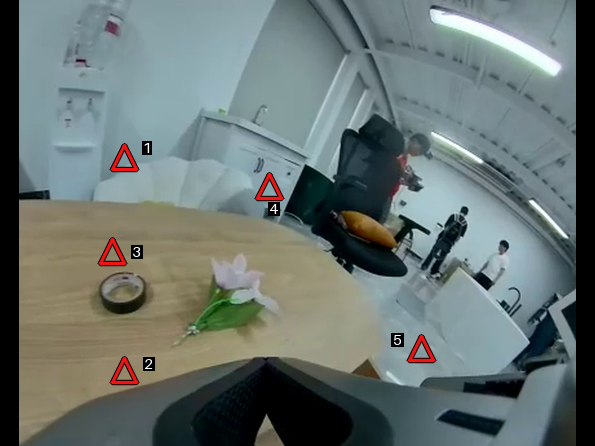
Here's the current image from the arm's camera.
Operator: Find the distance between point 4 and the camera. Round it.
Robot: 176 cm
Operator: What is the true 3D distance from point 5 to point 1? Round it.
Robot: 254 cm
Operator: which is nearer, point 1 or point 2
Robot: point 2
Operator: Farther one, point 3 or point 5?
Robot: point 5
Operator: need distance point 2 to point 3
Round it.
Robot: 19 cm
